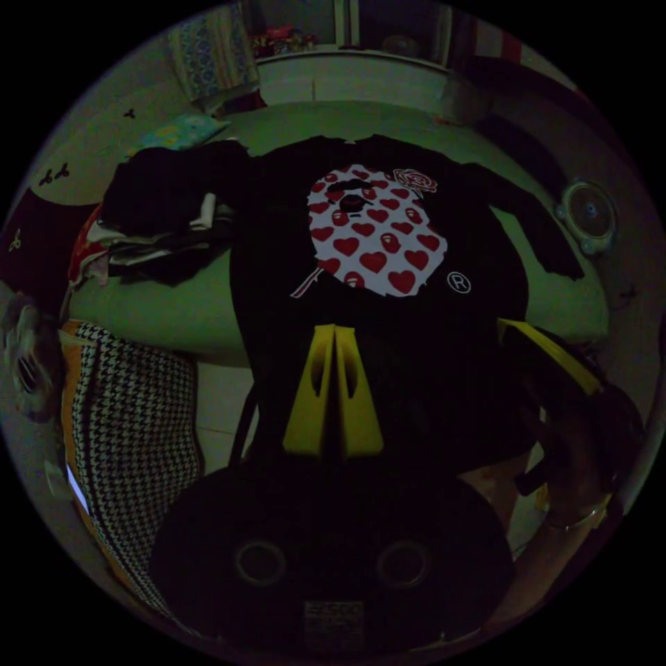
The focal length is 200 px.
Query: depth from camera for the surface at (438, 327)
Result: About 39.7 cm.
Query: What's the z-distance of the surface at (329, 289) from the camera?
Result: About 43.1 cm.
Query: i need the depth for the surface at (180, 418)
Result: About 91.7 cm.
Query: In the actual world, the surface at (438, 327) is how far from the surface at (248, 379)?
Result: About 115.6 cm.
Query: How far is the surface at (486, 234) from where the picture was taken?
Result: About 45.2 cm.
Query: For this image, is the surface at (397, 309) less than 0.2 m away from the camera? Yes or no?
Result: No.
